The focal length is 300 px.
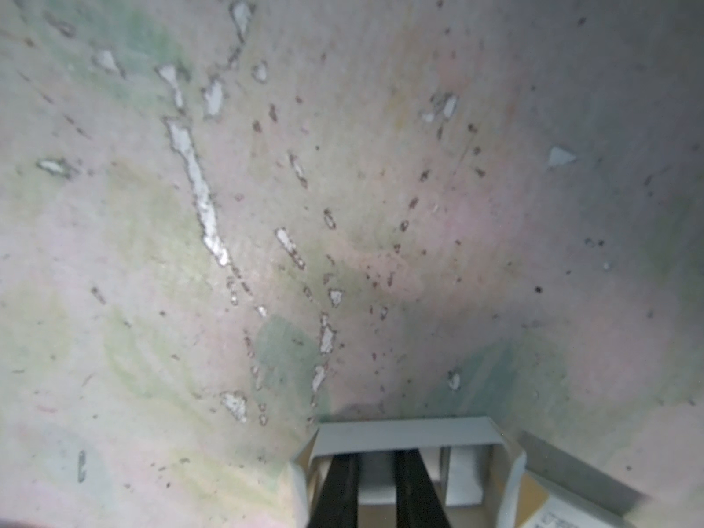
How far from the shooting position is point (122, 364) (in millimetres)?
90

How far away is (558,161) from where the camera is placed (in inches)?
2.75

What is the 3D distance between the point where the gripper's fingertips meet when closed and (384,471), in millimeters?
8

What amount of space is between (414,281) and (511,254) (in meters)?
0.03

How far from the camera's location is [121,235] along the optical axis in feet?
0.26

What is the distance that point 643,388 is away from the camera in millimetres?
85

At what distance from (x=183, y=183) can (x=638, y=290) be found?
4.83 inches

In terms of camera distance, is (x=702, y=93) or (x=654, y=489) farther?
(x=654, y=489)

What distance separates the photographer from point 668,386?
0.09 m

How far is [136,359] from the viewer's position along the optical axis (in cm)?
8.9

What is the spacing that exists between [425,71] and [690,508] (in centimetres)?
17.0

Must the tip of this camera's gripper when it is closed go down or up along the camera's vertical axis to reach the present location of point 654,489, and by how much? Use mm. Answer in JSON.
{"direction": "down", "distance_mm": 22}

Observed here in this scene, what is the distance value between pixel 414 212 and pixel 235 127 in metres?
0.05

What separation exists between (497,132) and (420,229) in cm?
2.7

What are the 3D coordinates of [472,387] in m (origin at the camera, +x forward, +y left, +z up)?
(0.087, -0.037, -0.035)

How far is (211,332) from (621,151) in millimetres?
114

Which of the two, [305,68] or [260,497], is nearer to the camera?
[305,68]

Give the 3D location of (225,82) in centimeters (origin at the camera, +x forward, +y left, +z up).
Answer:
(6.9, 2.7, 3.7)

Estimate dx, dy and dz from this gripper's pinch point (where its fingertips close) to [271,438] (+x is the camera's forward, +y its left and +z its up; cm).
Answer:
(0.3, 3.1, 0.2)

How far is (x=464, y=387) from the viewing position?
8.7 centimetres

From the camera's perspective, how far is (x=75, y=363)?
0.09m

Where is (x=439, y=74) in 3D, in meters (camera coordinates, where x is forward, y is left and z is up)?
(0.066, -0.020, 0.039)

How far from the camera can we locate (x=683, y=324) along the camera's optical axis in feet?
0.26

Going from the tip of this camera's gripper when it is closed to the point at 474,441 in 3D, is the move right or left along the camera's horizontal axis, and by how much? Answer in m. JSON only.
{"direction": "right", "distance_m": 0.029}
